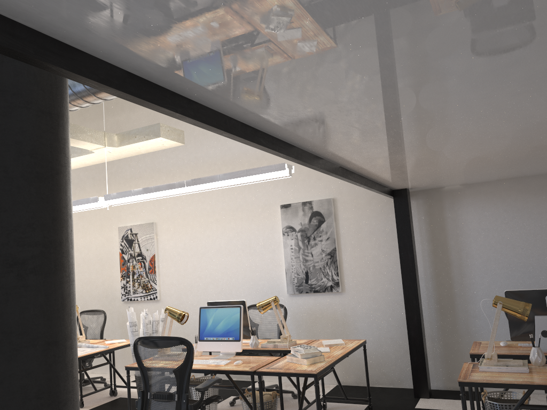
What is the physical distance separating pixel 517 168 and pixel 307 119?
3.04m

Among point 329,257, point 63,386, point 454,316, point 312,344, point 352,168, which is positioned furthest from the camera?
point 329,257

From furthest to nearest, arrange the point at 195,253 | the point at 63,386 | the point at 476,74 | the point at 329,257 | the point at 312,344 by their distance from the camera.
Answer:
the point at 195,253 → the point at 329,257 → the point at 312,344 → the point at 63,386 → the point at 476,74

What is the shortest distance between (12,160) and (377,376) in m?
4.85

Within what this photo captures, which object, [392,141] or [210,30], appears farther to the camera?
[392,141]

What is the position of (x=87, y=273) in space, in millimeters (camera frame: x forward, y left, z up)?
(7914, 3102, -1025)

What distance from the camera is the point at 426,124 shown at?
2649mm

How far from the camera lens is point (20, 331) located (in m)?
2.00

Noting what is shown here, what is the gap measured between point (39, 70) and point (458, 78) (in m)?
1.87

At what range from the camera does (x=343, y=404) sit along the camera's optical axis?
5097 millimetres

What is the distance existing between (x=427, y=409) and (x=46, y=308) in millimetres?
3980

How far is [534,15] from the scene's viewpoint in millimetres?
1467

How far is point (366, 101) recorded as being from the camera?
2.16m

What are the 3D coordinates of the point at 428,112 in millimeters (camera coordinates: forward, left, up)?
(2426, -792, 509)

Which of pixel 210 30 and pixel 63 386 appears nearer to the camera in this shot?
pixel 210 30

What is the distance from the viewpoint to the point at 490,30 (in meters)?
1.55

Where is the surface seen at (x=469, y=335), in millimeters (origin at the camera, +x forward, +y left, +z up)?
(5249, -2176, -1366)

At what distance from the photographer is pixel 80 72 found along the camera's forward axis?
57.0 inches

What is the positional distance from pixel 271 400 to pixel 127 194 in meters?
2.78

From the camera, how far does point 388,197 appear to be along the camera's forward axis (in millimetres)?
5742

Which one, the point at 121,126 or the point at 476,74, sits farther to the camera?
the point at 121,126

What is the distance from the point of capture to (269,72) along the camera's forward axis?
1.75 meters

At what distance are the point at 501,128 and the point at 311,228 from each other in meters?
3.44
